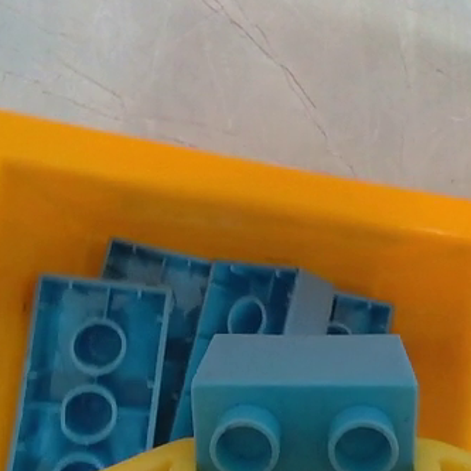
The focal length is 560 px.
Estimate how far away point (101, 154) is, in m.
0.110
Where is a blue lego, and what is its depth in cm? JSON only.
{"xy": [301, 449], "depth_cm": 7.7}
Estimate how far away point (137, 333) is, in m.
0.136
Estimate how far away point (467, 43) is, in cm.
21.8
